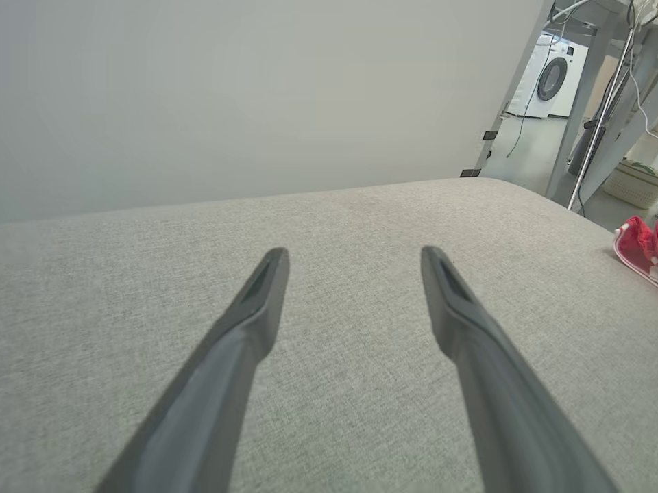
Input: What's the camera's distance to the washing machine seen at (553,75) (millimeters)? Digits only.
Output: 1988
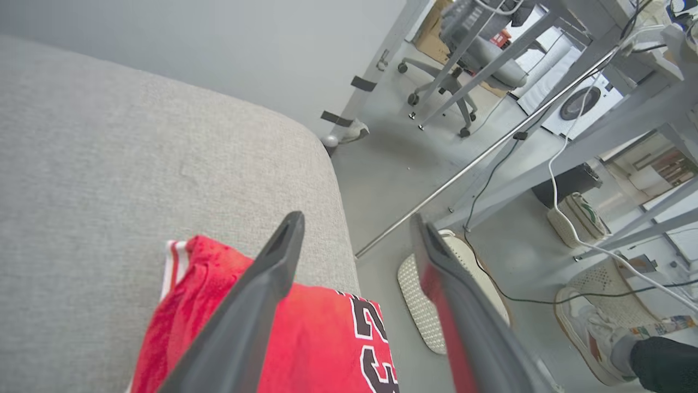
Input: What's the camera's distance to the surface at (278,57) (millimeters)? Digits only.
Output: 466
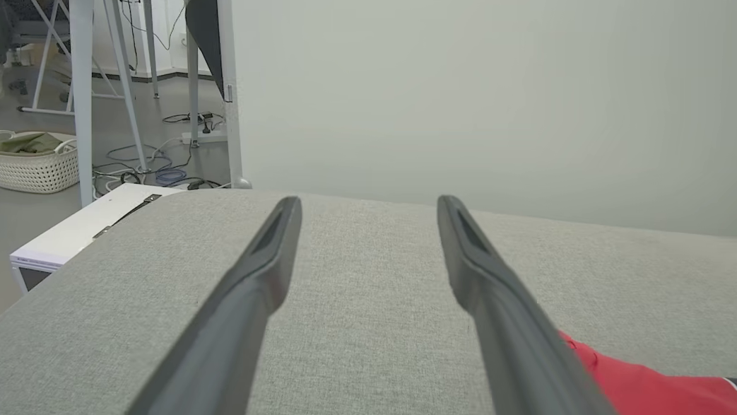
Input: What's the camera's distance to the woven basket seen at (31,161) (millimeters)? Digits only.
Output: 1066
